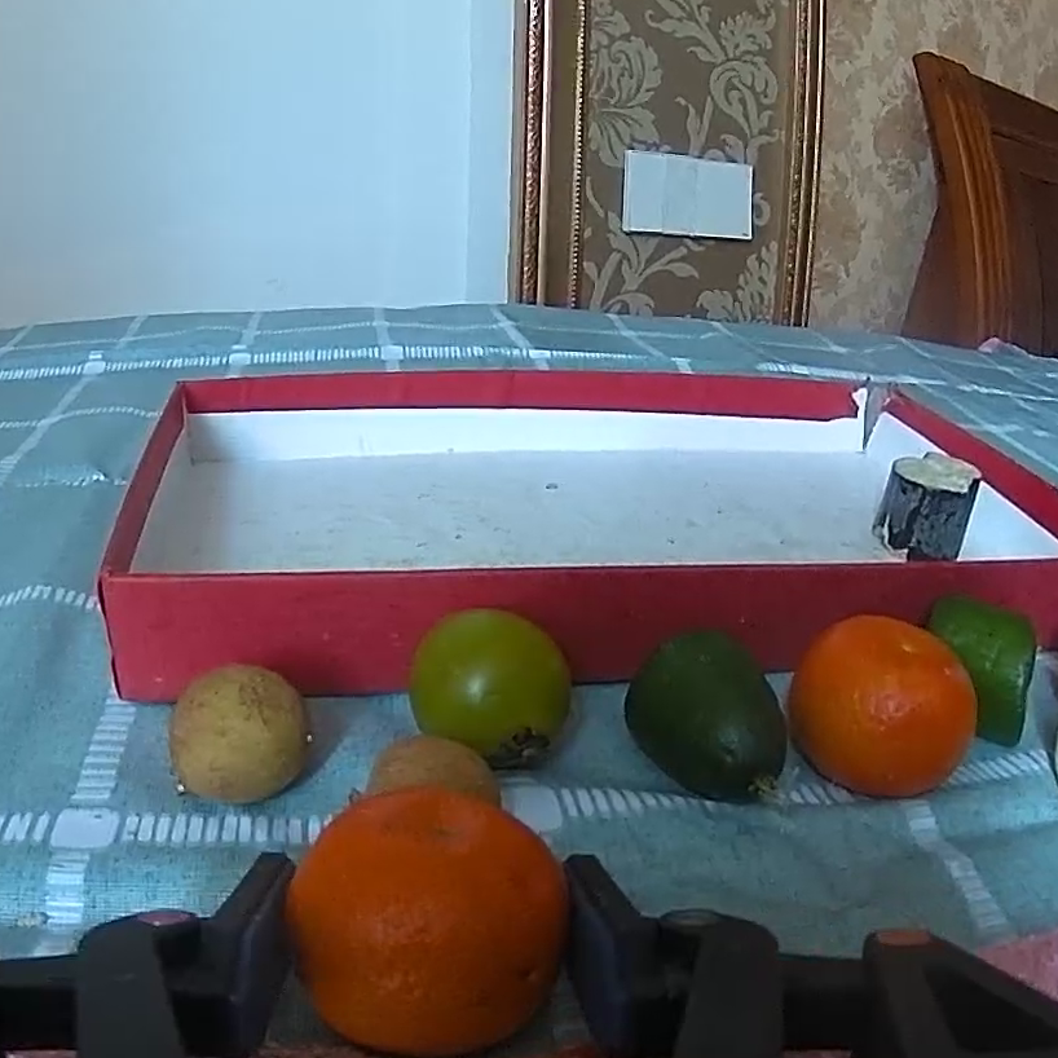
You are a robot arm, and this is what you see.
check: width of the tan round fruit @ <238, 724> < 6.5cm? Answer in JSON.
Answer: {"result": true}
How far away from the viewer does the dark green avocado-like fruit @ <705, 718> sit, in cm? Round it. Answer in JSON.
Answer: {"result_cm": 19}
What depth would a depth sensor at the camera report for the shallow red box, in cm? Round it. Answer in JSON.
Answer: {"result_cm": 32}
